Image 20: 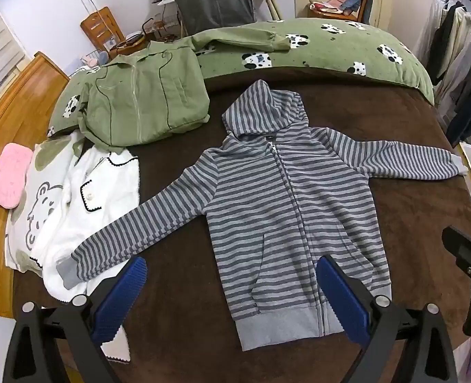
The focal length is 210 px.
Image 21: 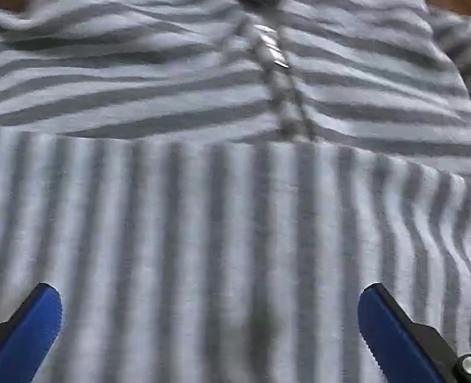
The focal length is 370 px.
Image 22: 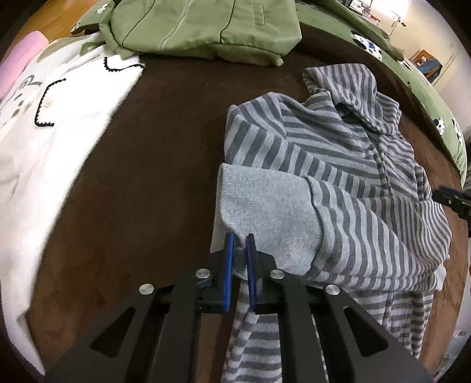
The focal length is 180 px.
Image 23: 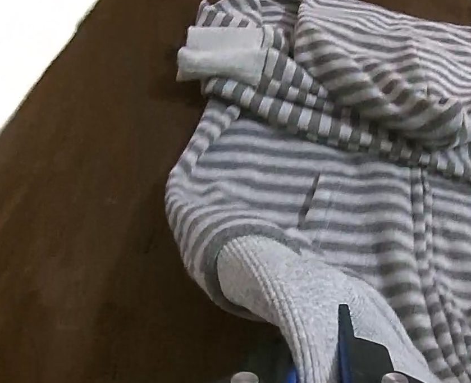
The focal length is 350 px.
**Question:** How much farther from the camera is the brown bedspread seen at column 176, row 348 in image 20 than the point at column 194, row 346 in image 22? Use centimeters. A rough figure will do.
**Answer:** 34 centimeters

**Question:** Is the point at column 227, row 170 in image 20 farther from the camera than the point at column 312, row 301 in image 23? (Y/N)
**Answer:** Y

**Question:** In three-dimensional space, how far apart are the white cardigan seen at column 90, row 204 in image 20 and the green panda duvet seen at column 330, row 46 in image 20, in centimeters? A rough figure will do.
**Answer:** Around 102 centimeters

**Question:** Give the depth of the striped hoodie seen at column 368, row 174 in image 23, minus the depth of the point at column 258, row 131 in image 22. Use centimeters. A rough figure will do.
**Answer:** 10 centimeters

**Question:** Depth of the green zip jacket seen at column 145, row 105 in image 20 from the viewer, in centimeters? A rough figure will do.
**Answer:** Around 68 centimeters

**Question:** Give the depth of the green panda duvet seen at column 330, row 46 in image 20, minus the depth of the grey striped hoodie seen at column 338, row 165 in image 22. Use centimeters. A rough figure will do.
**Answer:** 39 centimeters

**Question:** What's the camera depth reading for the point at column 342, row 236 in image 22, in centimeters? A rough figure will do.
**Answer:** Around 14 centimeters

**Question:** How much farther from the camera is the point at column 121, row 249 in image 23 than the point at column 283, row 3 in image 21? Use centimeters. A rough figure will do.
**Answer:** 6 centimeters

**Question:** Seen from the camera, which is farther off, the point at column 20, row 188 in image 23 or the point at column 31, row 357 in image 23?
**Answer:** The point at column 20, row 188 in image 23

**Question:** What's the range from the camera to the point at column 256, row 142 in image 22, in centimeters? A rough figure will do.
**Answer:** Around 18 centimeters

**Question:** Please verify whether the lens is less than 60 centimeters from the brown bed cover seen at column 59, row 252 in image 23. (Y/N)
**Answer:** Y

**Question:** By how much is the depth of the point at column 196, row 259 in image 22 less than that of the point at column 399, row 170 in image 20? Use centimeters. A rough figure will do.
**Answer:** 31 centimeters

